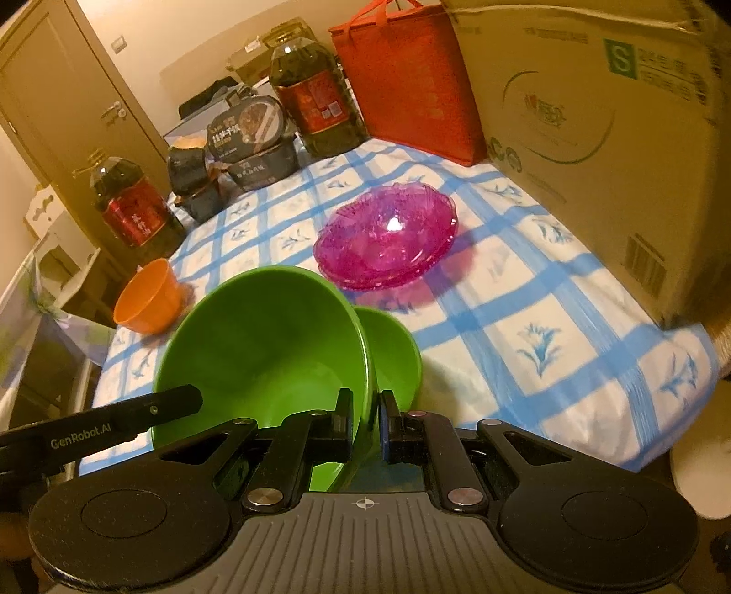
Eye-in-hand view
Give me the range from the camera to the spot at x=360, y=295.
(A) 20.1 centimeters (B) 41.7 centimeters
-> (B)
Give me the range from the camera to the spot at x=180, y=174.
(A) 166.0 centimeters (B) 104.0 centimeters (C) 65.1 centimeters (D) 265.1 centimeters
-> (C)
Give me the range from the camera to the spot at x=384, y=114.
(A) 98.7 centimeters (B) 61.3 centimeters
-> (B)
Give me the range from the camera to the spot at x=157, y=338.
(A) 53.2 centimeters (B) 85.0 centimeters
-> (A)
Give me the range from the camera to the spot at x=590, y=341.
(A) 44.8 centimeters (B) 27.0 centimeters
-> (B)
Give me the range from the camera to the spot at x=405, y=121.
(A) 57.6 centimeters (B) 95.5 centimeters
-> (A)
